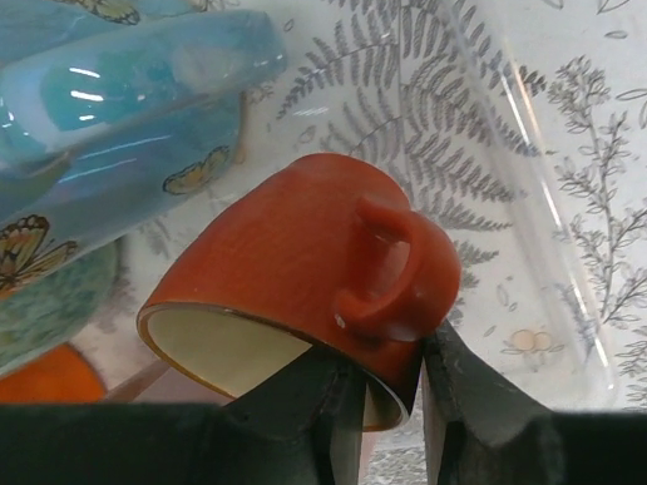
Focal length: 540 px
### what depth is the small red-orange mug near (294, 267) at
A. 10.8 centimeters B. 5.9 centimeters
A. 10.8 centimeters

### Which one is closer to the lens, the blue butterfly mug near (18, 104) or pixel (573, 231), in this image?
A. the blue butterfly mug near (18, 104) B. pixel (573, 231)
A. the blue butterfly mug near (18, 104)

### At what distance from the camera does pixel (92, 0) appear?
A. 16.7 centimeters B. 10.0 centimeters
A. 16.7 centimeters

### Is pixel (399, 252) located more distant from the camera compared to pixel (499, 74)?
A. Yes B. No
B. No

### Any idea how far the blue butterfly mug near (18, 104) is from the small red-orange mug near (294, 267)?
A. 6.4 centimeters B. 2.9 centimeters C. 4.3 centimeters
A. 6.4 centimeters

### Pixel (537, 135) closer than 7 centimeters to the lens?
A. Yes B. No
B. No

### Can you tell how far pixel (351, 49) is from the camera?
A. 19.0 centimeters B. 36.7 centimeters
A. 19.0 centimeters

